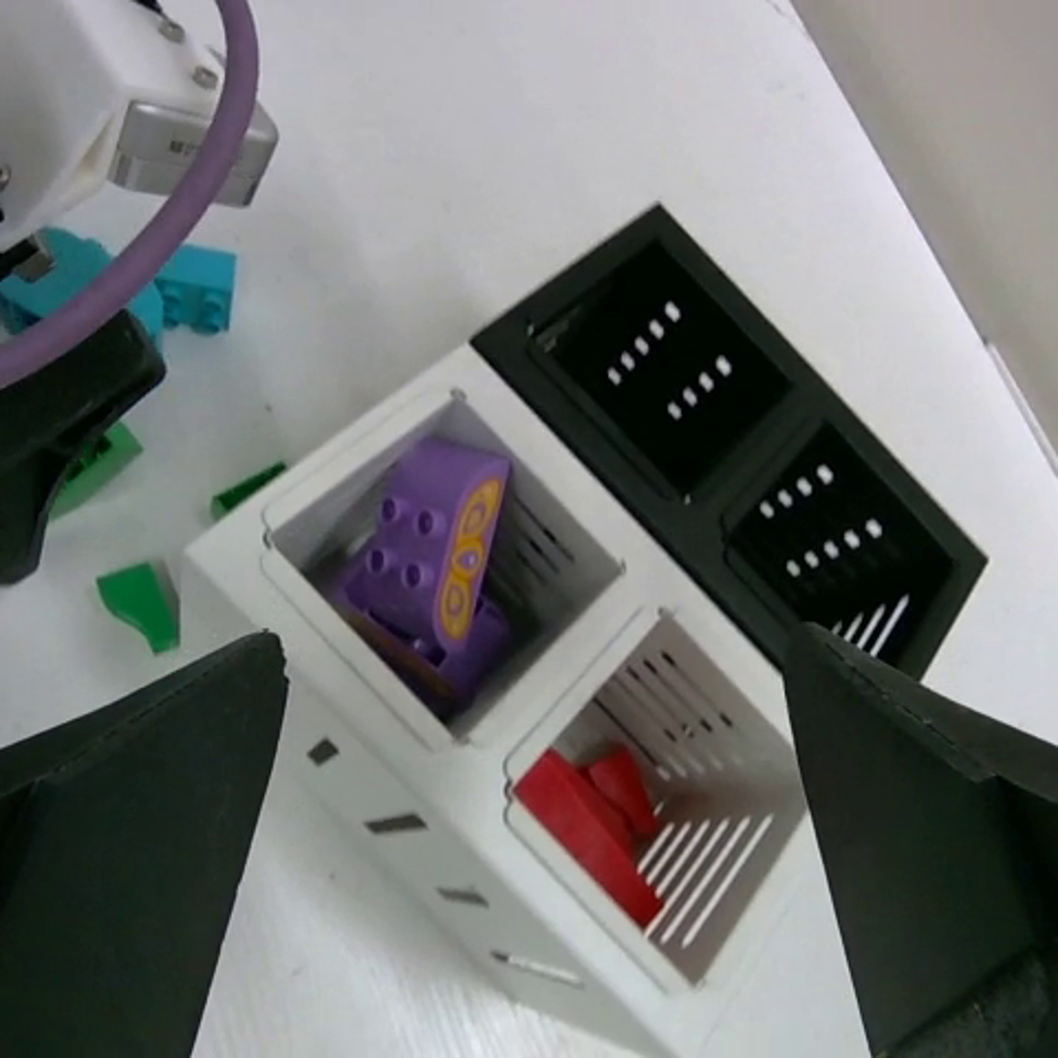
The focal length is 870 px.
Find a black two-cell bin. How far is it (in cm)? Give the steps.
Position in the image: (757, 452)
Edges: (563, 272), (930, 665)
Apparent size = sqrt((930 - 563)^2 + (665 - 272)^2) = 538 px
Real size ≈ 18.7 cm
Depth = focal length * real size / apparent size = 870 * 18.7 / 538 = 30.2 cm
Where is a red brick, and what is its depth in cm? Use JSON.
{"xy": [594, 818], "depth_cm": 27.9}
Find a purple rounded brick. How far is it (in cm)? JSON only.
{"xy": [433, 563], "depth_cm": 25.8}
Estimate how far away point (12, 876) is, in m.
0.08
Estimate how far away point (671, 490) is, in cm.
28.5
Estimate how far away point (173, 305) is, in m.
0.36
